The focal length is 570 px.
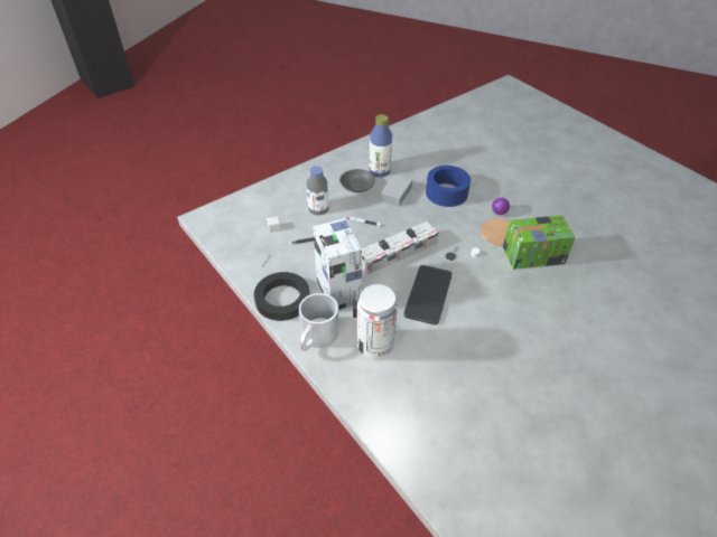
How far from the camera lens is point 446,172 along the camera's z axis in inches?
56.44

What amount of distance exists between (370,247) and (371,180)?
0.271 meters

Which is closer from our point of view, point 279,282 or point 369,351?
point 369,351

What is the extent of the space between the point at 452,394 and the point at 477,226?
468mm

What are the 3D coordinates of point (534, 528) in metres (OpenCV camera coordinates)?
(0.271, 0.400, 0.874)

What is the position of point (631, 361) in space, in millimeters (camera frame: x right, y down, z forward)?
(521, 179, 1086)

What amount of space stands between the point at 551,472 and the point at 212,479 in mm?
1121

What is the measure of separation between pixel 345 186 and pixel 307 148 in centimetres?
152.4

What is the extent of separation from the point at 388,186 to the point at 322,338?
1.610 feet

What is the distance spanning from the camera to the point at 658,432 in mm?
986

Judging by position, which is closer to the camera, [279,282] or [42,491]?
[279,282]

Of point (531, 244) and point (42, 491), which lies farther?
point (42, 491)

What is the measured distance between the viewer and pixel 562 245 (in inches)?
47.91

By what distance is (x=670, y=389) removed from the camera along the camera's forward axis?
41.12 inches

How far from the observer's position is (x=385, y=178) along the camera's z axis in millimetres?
1474

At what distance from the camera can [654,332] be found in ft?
3.722

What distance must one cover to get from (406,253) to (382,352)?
28.0 centimetres

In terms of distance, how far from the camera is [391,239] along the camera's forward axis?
126.2 cm

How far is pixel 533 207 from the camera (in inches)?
55.02

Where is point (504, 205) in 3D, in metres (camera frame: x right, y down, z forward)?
(0.346, -0.150, 1.346)

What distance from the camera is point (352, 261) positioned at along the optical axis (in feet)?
3.544

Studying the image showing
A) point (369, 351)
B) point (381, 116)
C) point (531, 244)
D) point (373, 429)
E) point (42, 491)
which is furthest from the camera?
point (42, 491)

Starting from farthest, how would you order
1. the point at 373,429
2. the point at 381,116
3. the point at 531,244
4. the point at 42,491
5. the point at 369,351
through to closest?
the point at 42,491
the point at 381,116
the point at 531,244
the point at 369,351
the point at 373,429
